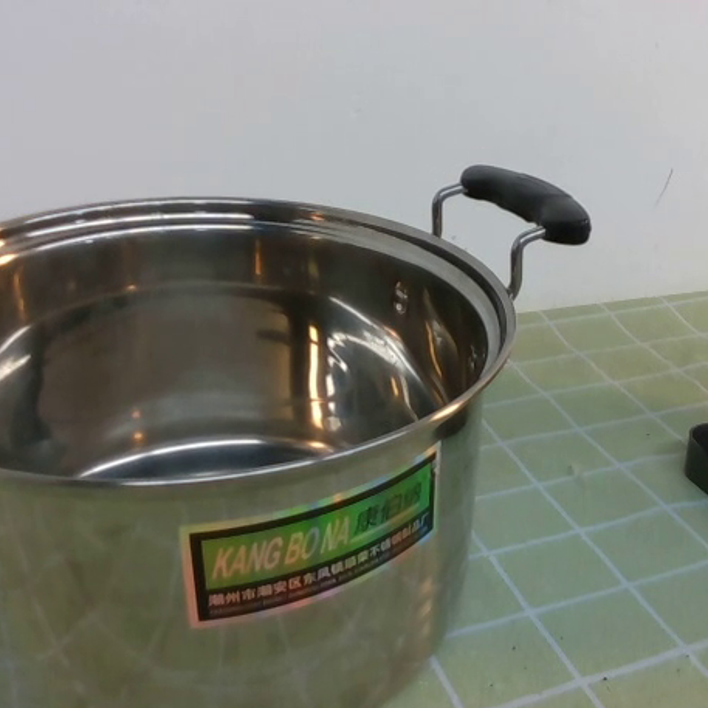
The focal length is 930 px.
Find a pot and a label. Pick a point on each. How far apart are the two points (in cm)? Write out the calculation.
Pot: at (216, 398), depth ≈ 48.2 cm
Label: at (278, 561), depth ≈ 28.5 cm
Difference in the image plane ≈ 8.1 cm
Depth difference = 48.2 − 28.5 = 19.7 cm
Straight-line distance = √(difference in the image plane² + depth difference²) = √(8.1² + 19.7²) = 21.3 cm
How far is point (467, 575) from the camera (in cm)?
42.5
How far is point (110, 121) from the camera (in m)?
0.510
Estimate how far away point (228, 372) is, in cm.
47.8
